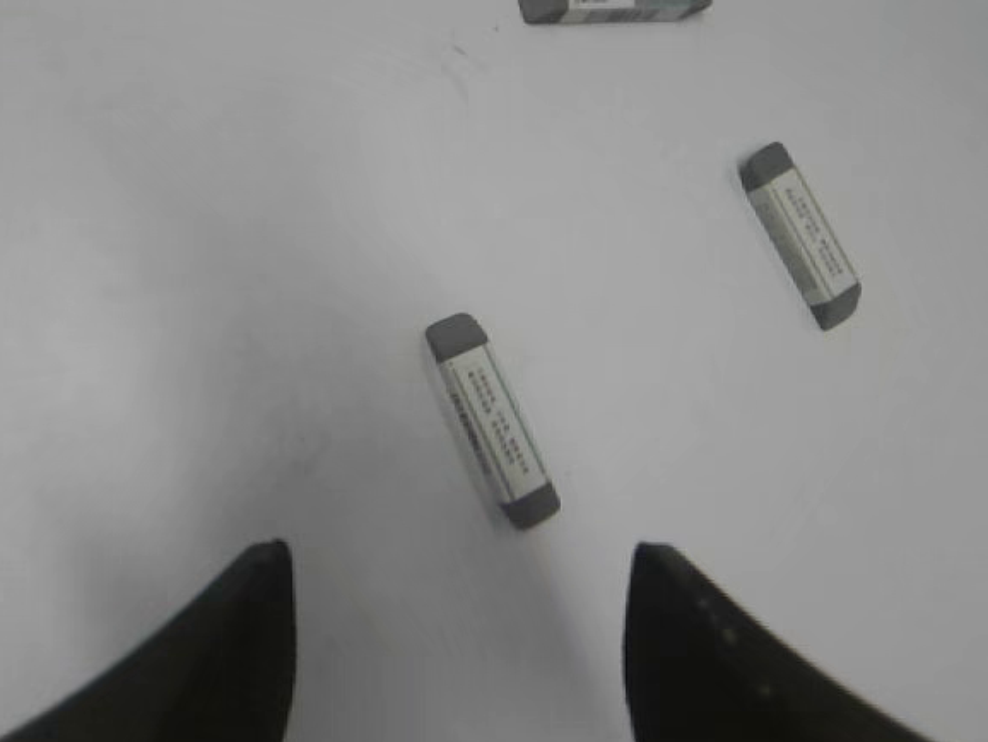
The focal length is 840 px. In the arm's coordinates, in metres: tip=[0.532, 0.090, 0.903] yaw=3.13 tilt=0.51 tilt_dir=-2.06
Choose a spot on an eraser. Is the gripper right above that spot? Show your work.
Eraser: pixel (481, 394)
Where the gripper would land: (340, 538)
Gap right in the picture ≈ 0.040 m
Gap up in the picture ≈ 0.041 m
Picture right, in the arm's axes = (cos(yaw), sin(yaw)) = (cos(3.13), sin(3.13)) = (-1.000, 0.012)
Picture up, in the arm's axes = (-sin(yaw), cos(yaw)) = (-0.012, -1.000)
Move = gap right × picture right + gap up × picture up = 0.040 × (-1.000, 0.012) + 0.041 × (-0.012, -1.000) = (-0.040, -0.041) m
Target = tip + move = (0.532, 0.090) + (-0.040, -0.041) = (0.492, 0.049) m
Length of the move = √((-0.040)² + (-0.041)²) = 0.057 m
Lined up (within 0.02 m)? 0.057 ≥ 0.02, so no
